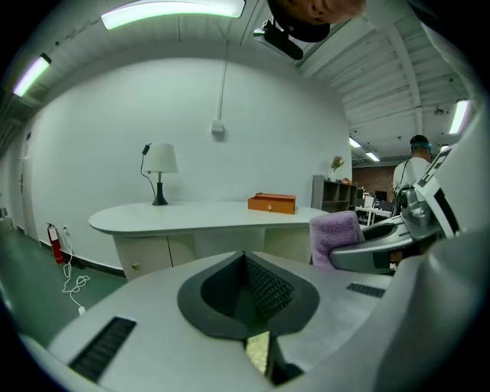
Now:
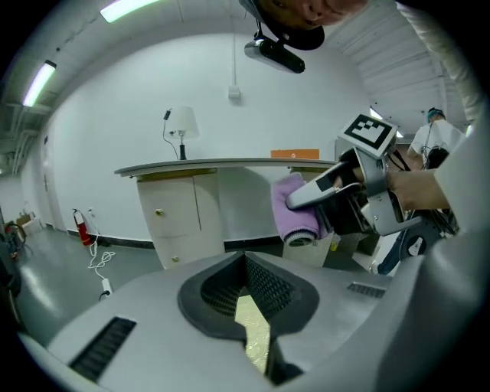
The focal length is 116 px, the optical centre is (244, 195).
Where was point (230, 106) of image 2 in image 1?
[212, 141]
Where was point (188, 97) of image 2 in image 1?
[172, 129]
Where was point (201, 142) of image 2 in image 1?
[180, 178]
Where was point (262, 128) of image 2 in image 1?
[241, 167]
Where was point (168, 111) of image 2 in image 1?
[148, 146]
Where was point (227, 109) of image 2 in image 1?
[209, 146]
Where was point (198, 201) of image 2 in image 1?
[172, 254]
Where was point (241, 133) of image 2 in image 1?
[221, 171]
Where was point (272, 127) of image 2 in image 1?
[251, 166]
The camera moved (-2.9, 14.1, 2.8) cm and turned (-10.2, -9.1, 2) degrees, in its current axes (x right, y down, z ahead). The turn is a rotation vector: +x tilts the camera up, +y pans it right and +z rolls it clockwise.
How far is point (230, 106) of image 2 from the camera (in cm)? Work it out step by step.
Match in image 1: (212, 141)
Lens distortion: too large to triangulate
Depth by eye ≈ 77.0 cm
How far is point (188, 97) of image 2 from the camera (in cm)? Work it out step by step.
Match in image 1: (172, 129)
Lens distortion: too large to triangulate
Depth by eye ≈ 70.3 cm
